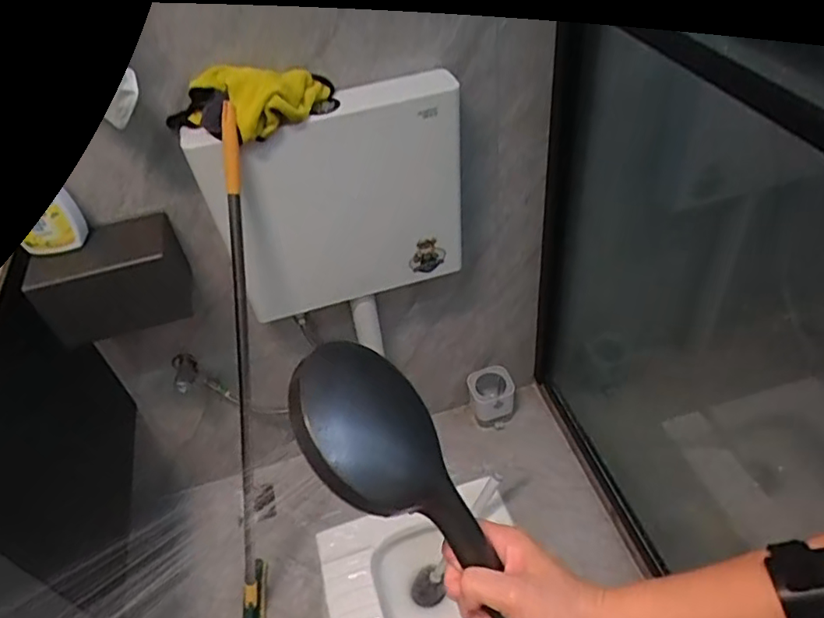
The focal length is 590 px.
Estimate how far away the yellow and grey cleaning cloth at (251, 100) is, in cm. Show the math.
Edge pixels: (188, 96), (339, 105)
Physical span ~ 21.0 cm
Span in the image = sqrt((339 - 188)**2 + (105 - 96)**2) = 151 px
Depth = focal length * physical span / span in the image = 590 * 21.0 / 151 = 82.1 cm
